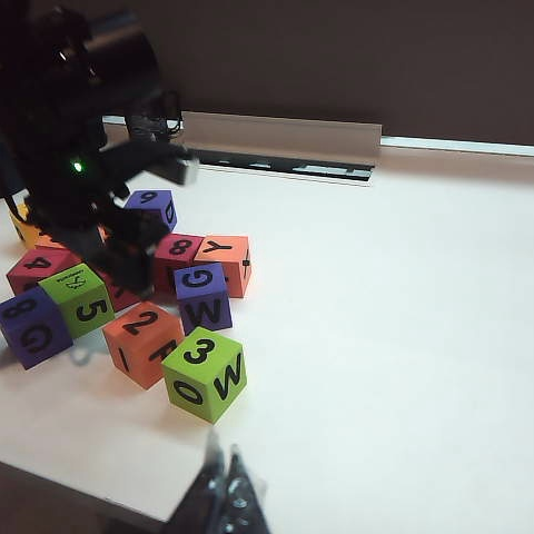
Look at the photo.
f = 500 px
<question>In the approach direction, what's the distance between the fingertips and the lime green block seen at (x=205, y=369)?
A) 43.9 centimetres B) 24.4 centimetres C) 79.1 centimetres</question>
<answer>B</answer>
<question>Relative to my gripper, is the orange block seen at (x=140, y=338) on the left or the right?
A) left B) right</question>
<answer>A</answer>
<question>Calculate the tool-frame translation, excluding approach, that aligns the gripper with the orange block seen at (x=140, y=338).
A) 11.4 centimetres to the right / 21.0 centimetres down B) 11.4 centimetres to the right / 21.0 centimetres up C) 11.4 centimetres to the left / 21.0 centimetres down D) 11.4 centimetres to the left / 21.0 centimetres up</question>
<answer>C</answer>
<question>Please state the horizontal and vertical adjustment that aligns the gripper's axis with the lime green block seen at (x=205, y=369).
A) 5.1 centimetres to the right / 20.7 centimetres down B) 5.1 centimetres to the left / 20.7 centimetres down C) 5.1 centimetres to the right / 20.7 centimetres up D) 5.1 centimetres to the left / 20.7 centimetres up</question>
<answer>B</answer>
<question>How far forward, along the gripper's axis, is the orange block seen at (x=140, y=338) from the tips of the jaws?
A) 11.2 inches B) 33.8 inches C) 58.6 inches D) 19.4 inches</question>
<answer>A</answer>
